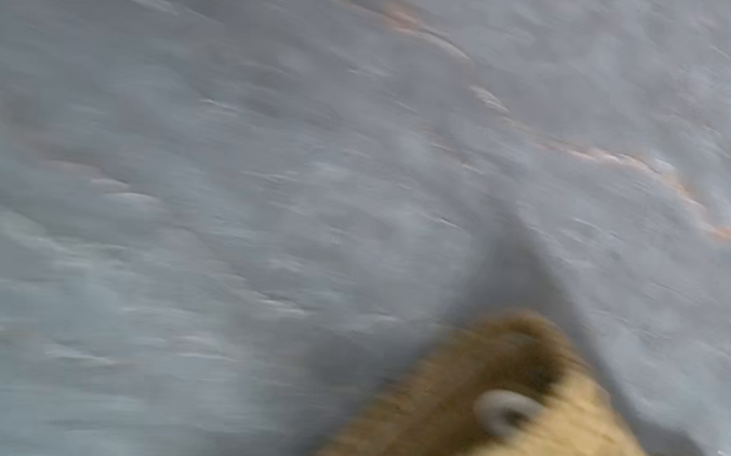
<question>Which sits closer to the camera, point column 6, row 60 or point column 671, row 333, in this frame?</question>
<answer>point column 6, row 60</answer>
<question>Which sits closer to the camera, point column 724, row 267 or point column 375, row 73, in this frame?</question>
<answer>point column 375, row 73</answer>
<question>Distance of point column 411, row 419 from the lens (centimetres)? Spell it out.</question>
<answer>twenty centimetres</answer>
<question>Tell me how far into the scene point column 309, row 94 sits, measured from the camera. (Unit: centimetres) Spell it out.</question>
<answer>nineteen centimetres</answer>
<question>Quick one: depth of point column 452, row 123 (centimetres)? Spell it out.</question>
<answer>twenty-one centimetres</answer>
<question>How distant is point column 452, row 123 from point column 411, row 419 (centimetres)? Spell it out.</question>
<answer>ten centimetres</answer>
